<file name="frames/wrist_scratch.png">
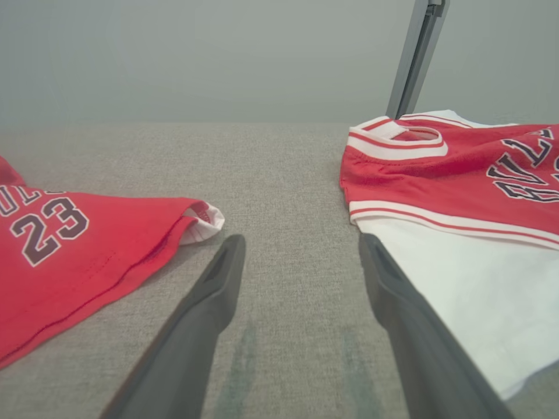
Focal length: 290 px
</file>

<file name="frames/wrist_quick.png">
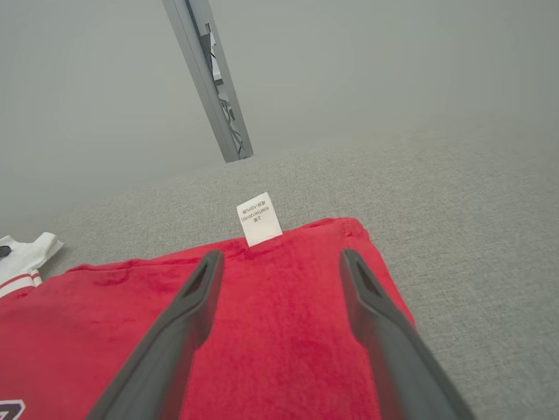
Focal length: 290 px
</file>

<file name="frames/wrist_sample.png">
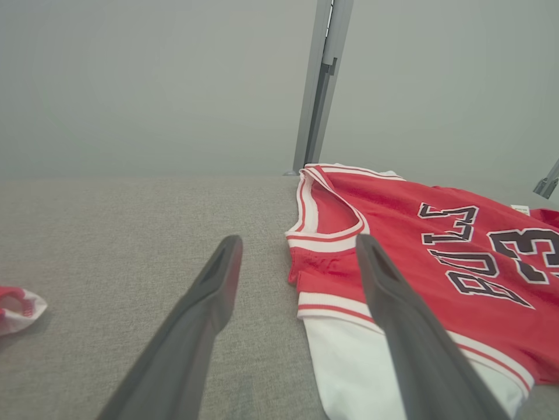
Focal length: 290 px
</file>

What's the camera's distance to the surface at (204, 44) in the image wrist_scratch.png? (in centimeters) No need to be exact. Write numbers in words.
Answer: Fifty-one centimetres.
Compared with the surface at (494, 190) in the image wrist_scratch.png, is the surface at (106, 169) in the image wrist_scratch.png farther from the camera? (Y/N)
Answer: Y.
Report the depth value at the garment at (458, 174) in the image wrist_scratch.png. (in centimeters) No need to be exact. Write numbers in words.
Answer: Twenty-four centimetres.
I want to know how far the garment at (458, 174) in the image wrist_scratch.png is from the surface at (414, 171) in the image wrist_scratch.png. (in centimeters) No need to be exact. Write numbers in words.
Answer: Five centimetres.
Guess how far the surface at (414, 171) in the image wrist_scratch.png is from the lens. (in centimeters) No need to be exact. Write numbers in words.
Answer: Twenty-three centimetres.
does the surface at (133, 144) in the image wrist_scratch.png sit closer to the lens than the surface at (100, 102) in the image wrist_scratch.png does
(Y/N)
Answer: Y.
